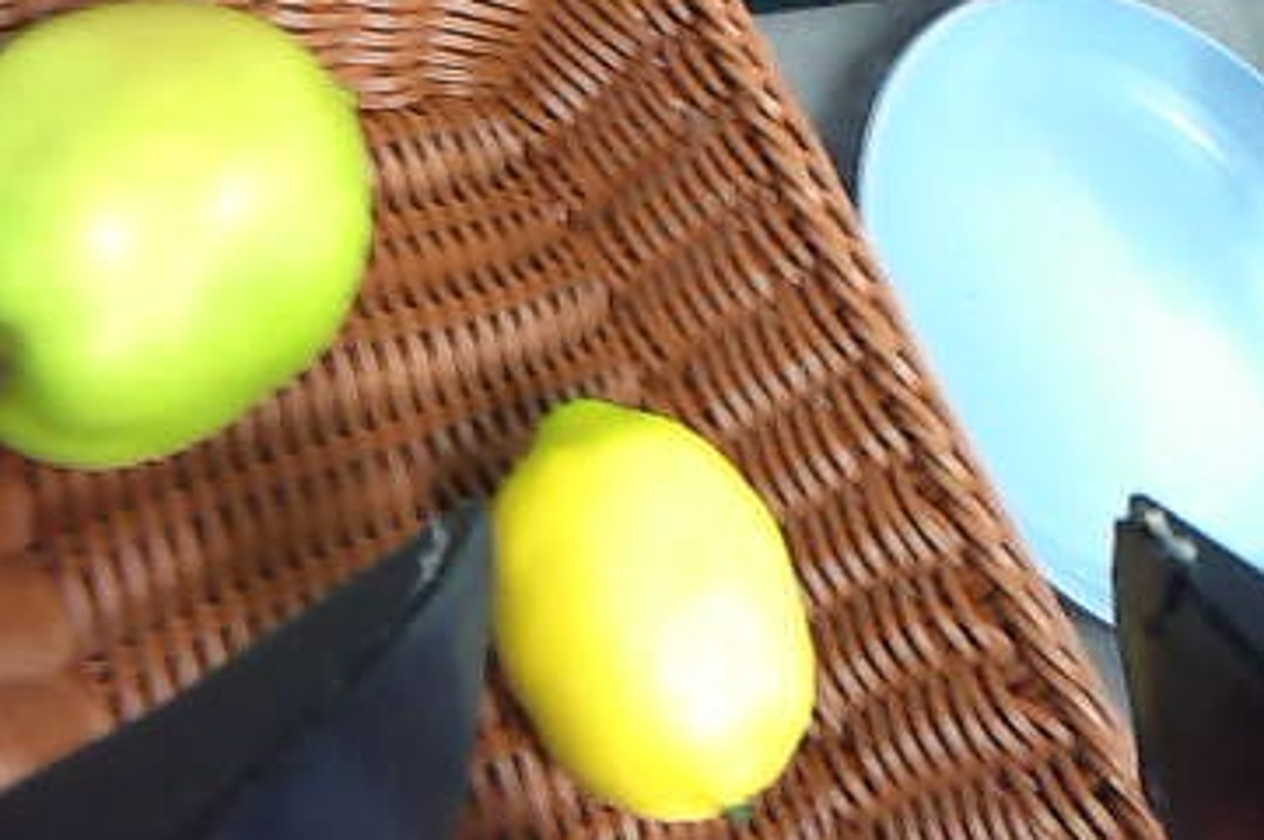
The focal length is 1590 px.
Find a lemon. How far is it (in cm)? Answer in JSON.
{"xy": [653, 635], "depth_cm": 28.1}
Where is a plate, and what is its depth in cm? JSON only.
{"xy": [1087, 187], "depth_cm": 48.0}
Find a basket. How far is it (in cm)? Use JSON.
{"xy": [614, 215], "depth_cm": 36.7}
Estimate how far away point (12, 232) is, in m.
0.24
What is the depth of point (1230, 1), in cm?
56.4
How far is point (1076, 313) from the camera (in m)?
0.46
